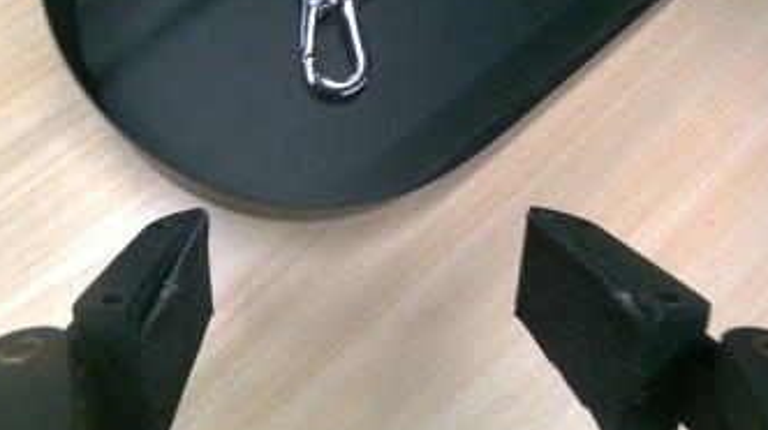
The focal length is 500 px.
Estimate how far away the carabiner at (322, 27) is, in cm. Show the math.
Real span: about 2.0 cm
Endpoints: (300, 28), (358, 27)
Span in the image = sqrt((358 - 300)^2 + (28 - 27)^2) = 58 px
Distance = focal length * real span / span in the image = 500 * 2.0 / 58 = 17.2 cm
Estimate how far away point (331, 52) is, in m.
0.177
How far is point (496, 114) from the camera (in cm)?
18.3
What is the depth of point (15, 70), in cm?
16.1
